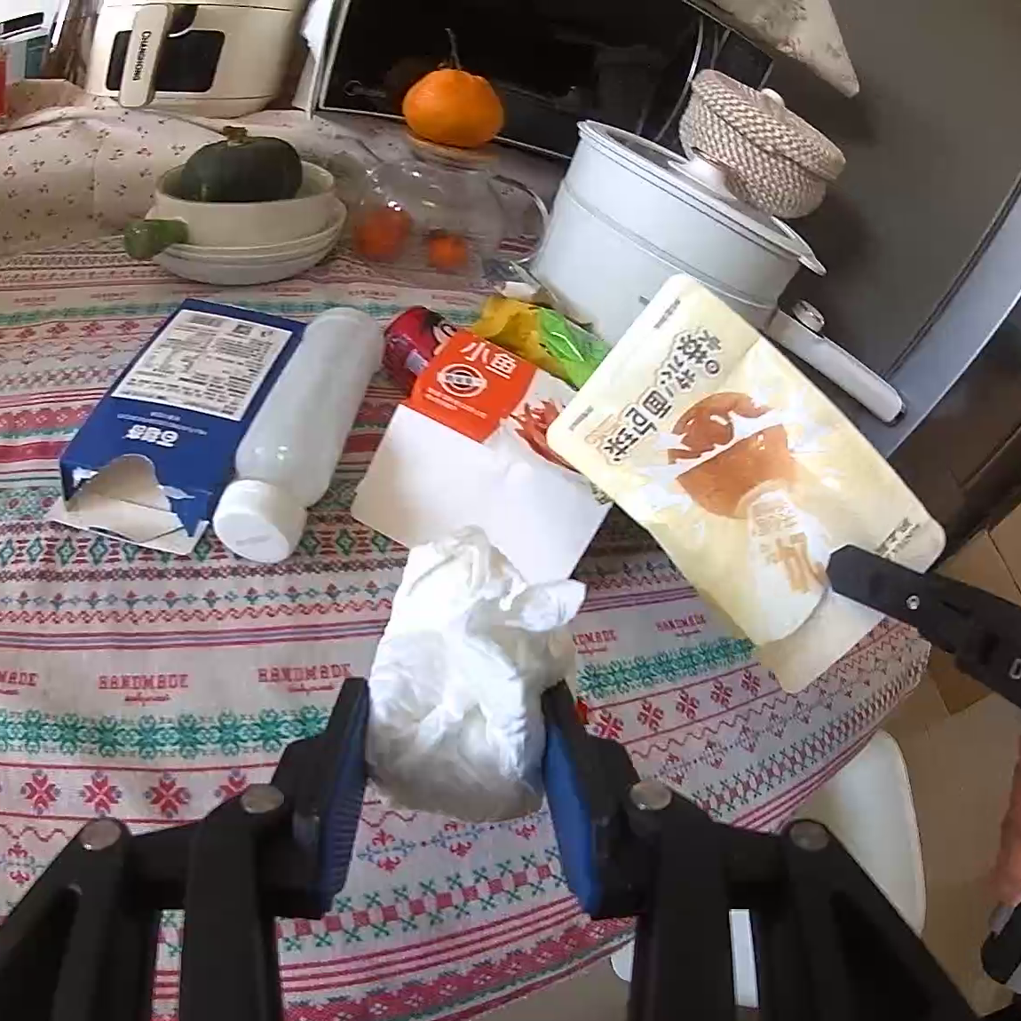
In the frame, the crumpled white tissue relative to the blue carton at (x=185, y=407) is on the right.
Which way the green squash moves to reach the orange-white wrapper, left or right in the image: right.
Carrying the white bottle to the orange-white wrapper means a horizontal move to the right in the frame.
